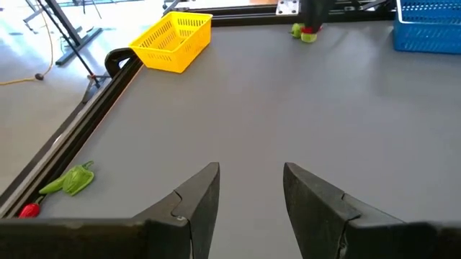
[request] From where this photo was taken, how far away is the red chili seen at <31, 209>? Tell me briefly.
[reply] Its depth is about 0.283 m.
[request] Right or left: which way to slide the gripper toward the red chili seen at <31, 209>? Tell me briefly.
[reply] It's left for the red chili seen at <31, 209>.
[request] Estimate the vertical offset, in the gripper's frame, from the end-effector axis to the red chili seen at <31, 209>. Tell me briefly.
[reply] Jog 0.131 m down.
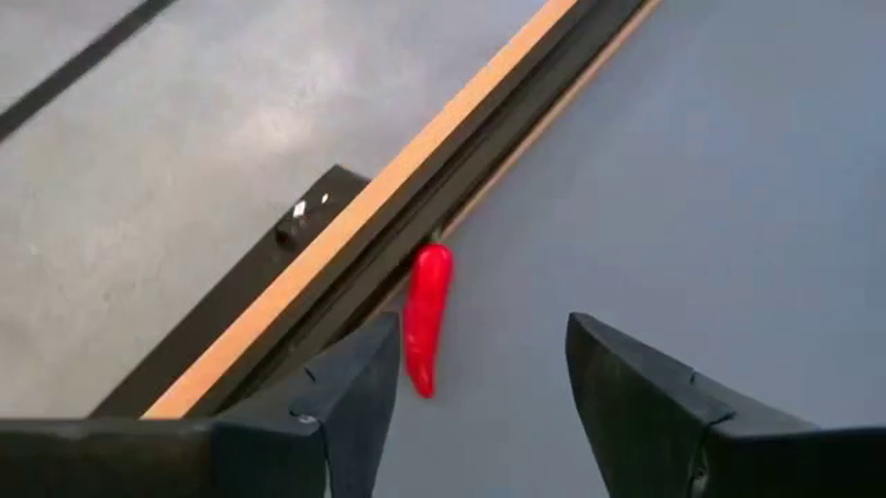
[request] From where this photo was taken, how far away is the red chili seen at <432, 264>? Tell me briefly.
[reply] Its depth is about 0.163 m.
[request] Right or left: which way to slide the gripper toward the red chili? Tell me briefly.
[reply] It's left for the red chili.
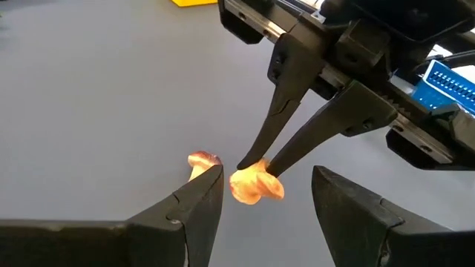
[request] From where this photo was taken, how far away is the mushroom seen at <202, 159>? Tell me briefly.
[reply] Its depth is about 0.194 m.
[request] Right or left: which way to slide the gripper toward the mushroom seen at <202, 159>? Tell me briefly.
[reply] It's left for the mushroom seen at <202, 159>.
